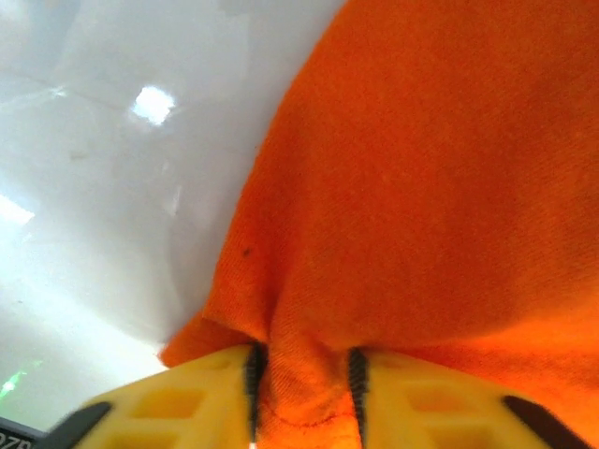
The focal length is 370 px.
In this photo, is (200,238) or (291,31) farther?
(200,238)

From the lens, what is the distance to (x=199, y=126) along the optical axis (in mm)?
63

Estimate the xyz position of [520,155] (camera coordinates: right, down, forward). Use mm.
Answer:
(40, -12, 65)

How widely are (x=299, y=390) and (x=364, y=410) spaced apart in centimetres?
1.6

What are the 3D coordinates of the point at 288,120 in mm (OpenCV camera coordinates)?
(-2, -18, 63)

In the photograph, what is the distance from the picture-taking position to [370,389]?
70 mm

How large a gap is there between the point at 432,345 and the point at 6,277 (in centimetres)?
9.7

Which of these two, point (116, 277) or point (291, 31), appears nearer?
point (291, 31)

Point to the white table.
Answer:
(94,187)

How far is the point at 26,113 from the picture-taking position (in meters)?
0.063

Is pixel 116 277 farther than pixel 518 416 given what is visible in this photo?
Yes

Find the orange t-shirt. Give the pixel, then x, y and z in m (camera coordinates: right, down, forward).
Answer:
(421, 187), at (0.023, -0.007, 0.069)

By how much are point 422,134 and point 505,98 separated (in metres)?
0.015

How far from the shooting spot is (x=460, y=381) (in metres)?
0.069

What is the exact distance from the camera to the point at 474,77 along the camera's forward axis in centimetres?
6.1

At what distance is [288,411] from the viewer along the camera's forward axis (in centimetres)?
8.7

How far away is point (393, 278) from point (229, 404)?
3.9cm

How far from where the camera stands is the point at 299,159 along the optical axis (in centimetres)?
6.7

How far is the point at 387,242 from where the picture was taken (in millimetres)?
72
